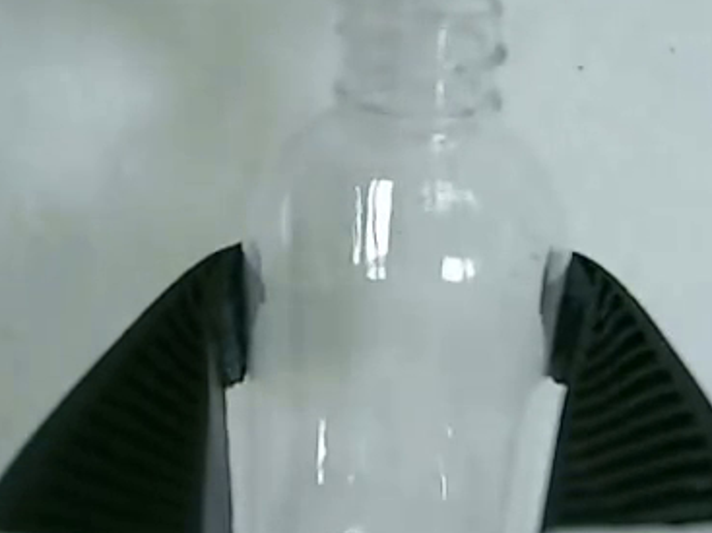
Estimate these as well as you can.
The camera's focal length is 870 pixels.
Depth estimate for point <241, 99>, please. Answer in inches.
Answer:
6.6 inches
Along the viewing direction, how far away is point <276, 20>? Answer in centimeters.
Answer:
16.0 centimeters
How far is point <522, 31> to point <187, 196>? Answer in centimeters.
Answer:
7.3 centimeters
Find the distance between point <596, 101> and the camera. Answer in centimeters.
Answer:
16.2 centimeters
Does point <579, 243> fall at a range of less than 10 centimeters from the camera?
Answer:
No
